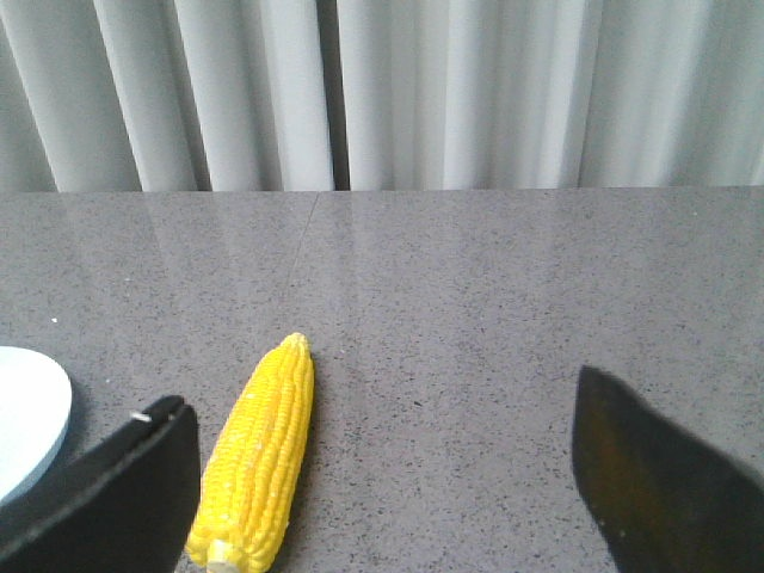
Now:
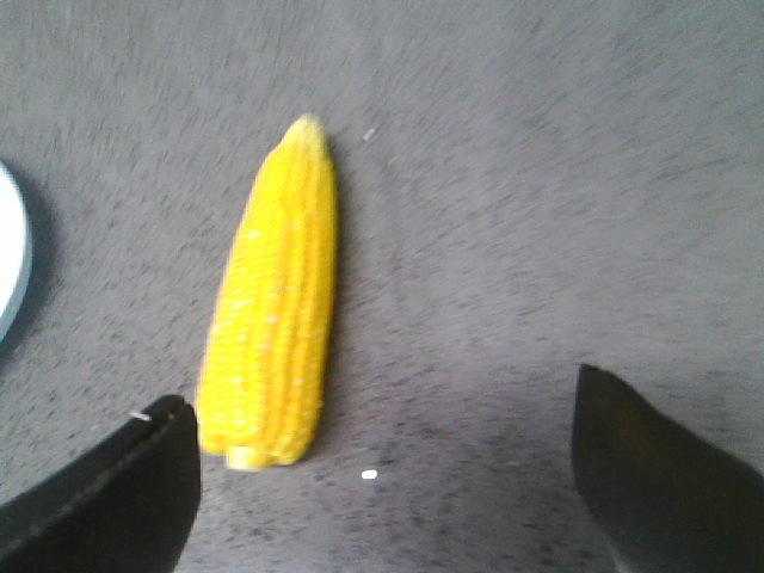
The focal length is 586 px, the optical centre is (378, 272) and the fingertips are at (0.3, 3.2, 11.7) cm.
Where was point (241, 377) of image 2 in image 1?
[230, 483]
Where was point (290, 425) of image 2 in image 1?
[264, 525]
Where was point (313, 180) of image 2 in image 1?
[299, 366]
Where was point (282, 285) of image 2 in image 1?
[269, 426]
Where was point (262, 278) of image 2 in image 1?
[254, 420]
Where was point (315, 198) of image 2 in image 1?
[300, 377]
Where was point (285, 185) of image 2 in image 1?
[279, 367]
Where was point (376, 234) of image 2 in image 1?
[344, 415]
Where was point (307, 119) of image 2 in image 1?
[298, 335]
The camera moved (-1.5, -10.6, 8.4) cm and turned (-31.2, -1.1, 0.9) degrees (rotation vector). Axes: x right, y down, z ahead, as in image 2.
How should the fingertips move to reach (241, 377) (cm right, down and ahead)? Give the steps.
Match in image 1: (230, 483)
Lens distortion: small
Without the rotation = (230, 483) rotated by (31.2, 1.1, -0.9) degrees = (249, 156)
Parallax in y = 156 − 377 = -221 px
Pixels from centre = 156 − 272 = -116 px
Depth = (focal length × move down − pixels from centre × move ahead) / parallax = (586 × (-10.6) − (-116) × 8.4) / (-221) = (-6211.6 − (-974.4)) / (-221) = -5237.2 / (-221) = 23.7 cm
Right of the camera = (x − centre x) × depth / focal length = (241 − 378) × 23.7 / 586 = -5.5 cm
Down from the camera = (y − centre y) × depth / focal length = (377 − 272) × 23.7 / 586 = 4.2 cm
From the fingertips = (right, down, depth) − fingertips = (-5.5, 4.2, 23.7) − (0.3, 3.2, 11.7) = (-5.8, 1.0, 12.0) cm
Would the fingertips close on that exact spot? no
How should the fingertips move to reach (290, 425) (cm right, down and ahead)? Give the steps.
Match in image 1: (264, 525)
Lens distortion: small
Without the rotation = (264, 525) rotated by (31.2, 1.1, -0.9) degrees = (285, 192)
Parallax in y = 192 − 425 = -233 px
Pixels from centre = 192 − 272 = -80 px
Depth = (focal length × move down − pixels from centre × move ahead) / parallax = (586 × (-10.6) − (-80) × 8.4) / (-233) = (-6211.6 − (-672)) / (-233) = -5539.6 / (-233) = 23.8 cm
Right of the camera = (x − centre x) × depth / focal length = (290 − 378) × 23.8 / 586 = -3.6 cm
Down from the camera = (y − centre y) × depth / focal length = (425 − 272) × 23.8 / 586 = 6.2 cm
From the fingertips = (right, down, depth) − fingertips = (-3.6, 6.2, 23.8) − (0.3, 3.2, 11.7) = (-3.9, 3.0, 12.1) cm
Would the fingertips close on that exact spot? no
